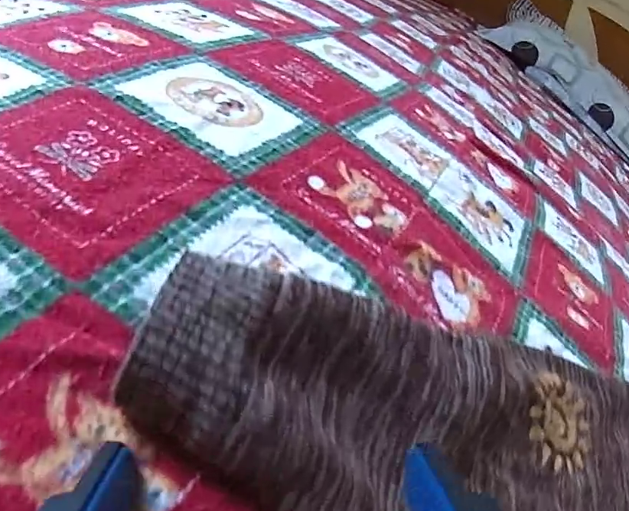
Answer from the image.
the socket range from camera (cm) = not in this picture
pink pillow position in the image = not in view
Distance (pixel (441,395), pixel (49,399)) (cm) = 12
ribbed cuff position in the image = (190,342)
